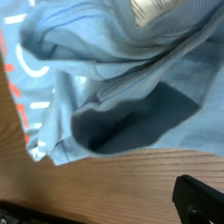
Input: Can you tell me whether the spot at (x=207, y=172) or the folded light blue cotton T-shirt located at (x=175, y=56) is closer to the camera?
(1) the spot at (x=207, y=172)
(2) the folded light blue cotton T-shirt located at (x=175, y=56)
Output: 2
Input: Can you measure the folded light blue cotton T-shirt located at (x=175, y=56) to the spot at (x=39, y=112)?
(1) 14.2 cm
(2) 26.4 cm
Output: 1
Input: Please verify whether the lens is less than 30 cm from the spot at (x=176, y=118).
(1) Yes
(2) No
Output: 1
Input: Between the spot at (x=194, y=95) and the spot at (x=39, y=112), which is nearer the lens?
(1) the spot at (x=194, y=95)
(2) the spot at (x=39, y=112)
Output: 1
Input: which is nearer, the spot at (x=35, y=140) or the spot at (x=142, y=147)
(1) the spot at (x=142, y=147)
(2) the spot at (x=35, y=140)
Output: 1
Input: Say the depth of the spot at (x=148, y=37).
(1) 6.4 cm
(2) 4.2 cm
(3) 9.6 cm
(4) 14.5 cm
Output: 4
